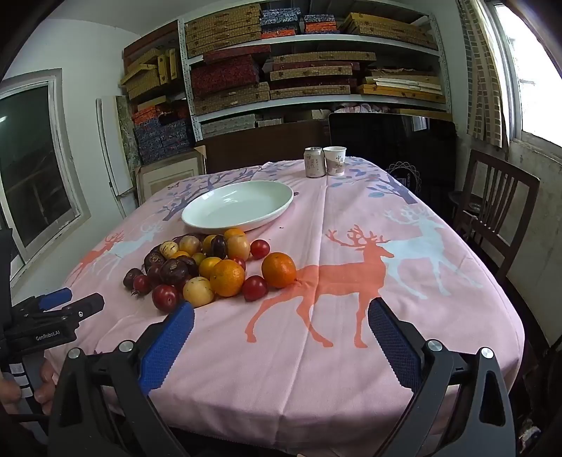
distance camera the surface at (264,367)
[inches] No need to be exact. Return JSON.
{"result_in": 7}

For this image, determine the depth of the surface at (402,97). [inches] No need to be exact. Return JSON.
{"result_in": 43}

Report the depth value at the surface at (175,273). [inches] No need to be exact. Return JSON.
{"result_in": 10}

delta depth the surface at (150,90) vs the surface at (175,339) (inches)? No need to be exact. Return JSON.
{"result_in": 43}

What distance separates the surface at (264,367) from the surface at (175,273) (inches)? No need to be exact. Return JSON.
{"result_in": 7}

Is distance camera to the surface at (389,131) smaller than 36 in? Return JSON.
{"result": false}

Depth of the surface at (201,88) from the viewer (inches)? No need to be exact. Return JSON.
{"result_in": 43}

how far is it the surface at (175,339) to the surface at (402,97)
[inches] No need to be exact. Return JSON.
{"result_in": 66}

